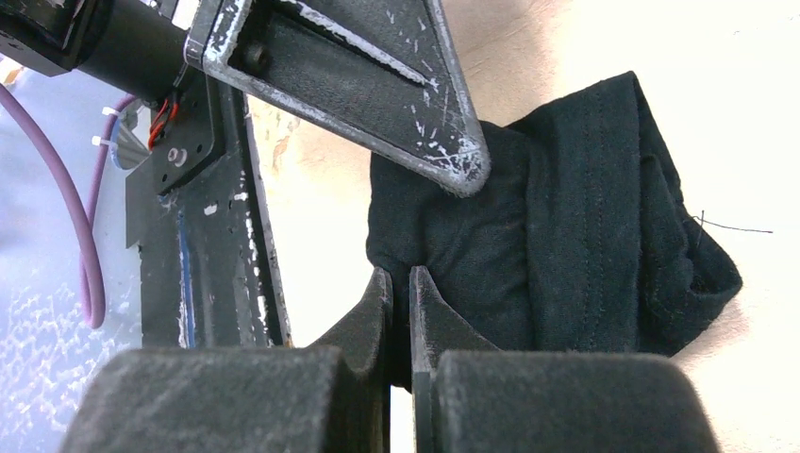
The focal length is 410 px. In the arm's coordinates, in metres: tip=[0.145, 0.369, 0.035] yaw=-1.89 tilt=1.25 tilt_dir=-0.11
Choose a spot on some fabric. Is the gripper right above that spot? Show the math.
Fabric: at (574, 260)
Going straight down, the gripper lands at: (439, 285)
Gap right in the picture ~ 0.058 m
Gap up in the picture ~ 0.000 m
Picture right, in the arm's axes = (cos(yaw), sin(yaw)) = (cos(-1.89), sin(-1.89)) = (-0.314, -0.949)
Picture up, in the arm's axes = (-sin(yaw), cos(yaw)) = (0.949, -0.314)
Move = gap right * picture right + gap up * picture up = 0.058 * (-0.314, -0.949) + 0.000 * (0.949, -0.314) = (-0.018, -0.055) m
Target = tip + move = (0.145, 0.369) + (-0.018, -0.055) = (0.127, 0.314) m
Length of the move = sqrt((-0.018)**2 + (-0.055)**2) = 0.058 m
Lined up (within 0.02 m)? 0.058 >= 0.02, so no
